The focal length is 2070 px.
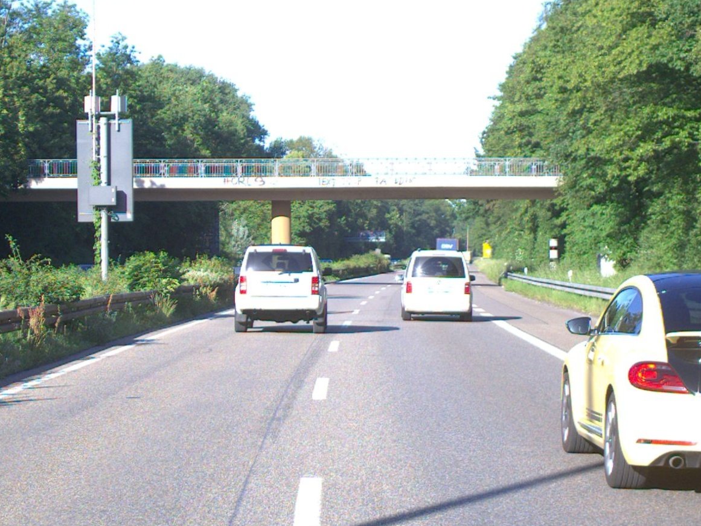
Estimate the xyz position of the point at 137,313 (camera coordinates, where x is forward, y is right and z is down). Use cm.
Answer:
(4080, -421, 99)

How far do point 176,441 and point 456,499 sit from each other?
13.4 ft

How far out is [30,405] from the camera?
787 inches

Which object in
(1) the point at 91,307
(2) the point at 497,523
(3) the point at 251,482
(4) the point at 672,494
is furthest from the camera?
(1) the point at 91,307

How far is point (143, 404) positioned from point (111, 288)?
1983 cm

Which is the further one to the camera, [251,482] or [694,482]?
[251,482]

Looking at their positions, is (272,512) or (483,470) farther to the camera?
(483,470)

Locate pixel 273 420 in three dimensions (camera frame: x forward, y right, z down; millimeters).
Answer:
(19095, -709, 1440)

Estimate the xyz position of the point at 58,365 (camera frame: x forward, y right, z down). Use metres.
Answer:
(27.09, -3.85, 1.34)

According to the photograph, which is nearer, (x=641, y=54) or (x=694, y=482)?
(x=694, y=482)

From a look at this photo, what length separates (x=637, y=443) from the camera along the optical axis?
528 inches

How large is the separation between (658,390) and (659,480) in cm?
55

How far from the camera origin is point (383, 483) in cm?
1402

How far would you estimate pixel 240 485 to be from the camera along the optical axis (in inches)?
543

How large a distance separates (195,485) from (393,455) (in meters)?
2.72

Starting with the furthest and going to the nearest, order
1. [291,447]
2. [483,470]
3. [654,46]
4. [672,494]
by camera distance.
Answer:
[654,46], [291,447], [483,470], [672,494]

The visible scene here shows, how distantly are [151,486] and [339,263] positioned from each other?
2793cm

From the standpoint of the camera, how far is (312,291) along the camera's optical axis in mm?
40339

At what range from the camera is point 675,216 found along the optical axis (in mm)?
73568

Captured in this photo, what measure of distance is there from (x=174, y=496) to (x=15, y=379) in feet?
37.3

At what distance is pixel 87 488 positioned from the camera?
43.7 ft

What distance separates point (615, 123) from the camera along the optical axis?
236ft

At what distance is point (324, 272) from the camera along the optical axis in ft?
133
